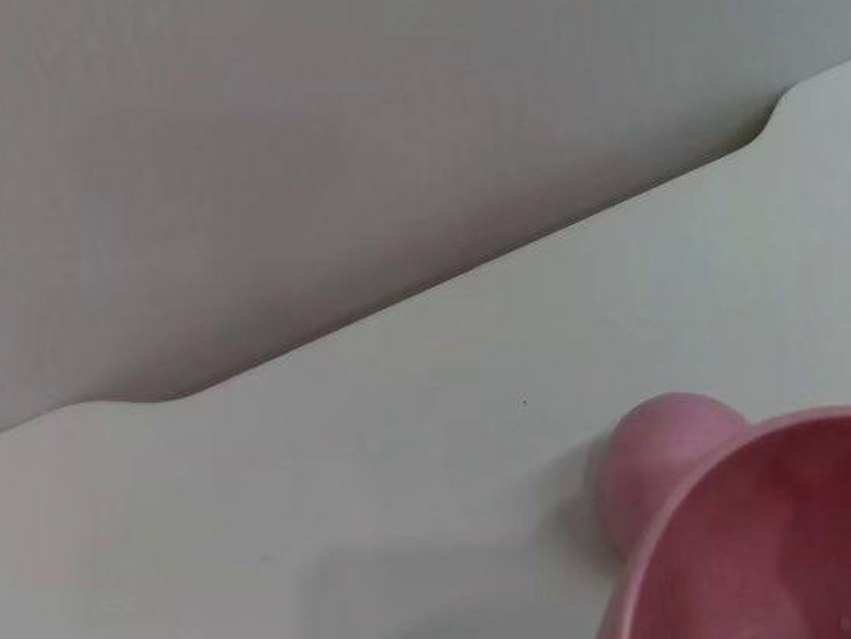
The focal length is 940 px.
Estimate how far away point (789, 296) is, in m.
0.428
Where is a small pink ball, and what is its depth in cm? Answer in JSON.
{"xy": [668, 460], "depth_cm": 32.8}
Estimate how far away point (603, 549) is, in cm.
36.0
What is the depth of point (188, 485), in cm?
39.9
